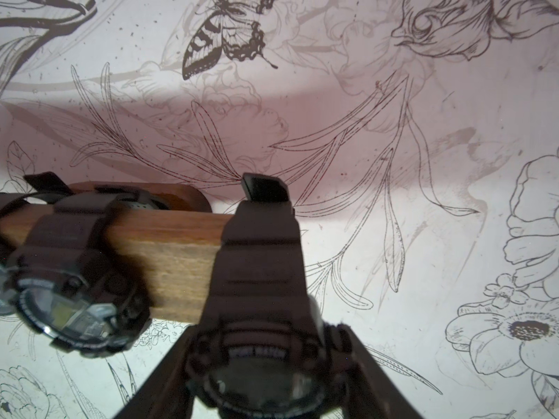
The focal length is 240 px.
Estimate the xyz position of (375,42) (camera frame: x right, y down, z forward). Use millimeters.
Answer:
(58, -95, 145)

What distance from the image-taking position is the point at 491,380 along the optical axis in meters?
0.183

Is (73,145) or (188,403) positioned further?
(73,145)

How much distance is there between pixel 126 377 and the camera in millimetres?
229

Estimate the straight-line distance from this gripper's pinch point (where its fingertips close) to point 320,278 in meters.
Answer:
0.093

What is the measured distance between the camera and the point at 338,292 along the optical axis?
183 millimetres

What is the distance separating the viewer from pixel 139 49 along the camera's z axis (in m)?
0.161

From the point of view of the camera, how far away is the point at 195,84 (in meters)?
0.162

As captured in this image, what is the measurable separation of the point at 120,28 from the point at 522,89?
260 millimetres

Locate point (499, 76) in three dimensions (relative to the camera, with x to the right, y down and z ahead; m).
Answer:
(0.127, -0.072, 0.142)

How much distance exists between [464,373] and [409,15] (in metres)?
0.232

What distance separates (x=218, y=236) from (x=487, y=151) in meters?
0.169

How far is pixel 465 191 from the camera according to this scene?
0.158 metres

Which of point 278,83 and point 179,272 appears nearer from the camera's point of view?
point 179,272

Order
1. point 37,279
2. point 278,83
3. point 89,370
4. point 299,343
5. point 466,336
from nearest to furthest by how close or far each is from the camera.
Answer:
point 299,343 → point 37,279 → point 278,83 → point 466,336 → point 89,370

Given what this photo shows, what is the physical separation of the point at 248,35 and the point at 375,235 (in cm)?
15.2

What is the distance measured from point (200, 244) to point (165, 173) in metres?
0.113

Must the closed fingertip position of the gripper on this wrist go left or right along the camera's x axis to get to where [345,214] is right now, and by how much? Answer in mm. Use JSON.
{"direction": "right", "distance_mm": 51}

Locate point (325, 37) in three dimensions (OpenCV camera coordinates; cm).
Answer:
(2.8, -10.0, 14.7)

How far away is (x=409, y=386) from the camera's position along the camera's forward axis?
19.3 centimetres

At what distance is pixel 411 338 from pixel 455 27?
0.194 m

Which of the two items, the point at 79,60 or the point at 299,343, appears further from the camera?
the point at 79,60

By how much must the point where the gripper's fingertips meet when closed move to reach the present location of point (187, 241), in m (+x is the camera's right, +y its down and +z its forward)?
(-0.032, -0.037, -0.004)

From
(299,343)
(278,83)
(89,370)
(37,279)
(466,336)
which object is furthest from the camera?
(89,370)

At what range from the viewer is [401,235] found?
16.8 cm

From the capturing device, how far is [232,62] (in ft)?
0.512

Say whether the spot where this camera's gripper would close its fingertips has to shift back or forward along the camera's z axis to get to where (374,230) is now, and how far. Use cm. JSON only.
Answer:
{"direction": "forward", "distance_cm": 7.4}
